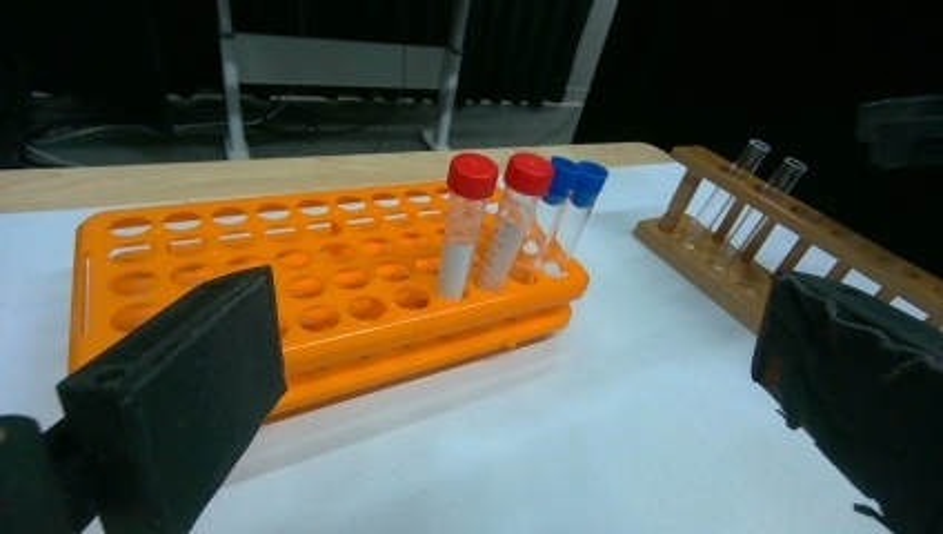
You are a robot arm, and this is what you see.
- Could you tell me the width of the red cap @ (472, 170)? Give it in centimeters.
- About 2.0 cm, judging by the image.
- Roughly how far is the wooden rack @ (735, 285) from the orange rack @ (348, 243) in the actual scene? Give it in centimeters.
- Looks like 29.1 cm.
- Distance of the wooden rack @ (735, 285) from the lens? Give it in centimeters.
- I'd say 36.8 cm.
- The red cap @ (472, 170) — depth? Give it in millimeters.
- The camera is 198 mm from the red cap @ (472, 170).
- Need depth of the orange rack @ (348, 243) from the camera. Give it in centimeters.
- I'd estimate 26.0 cm.
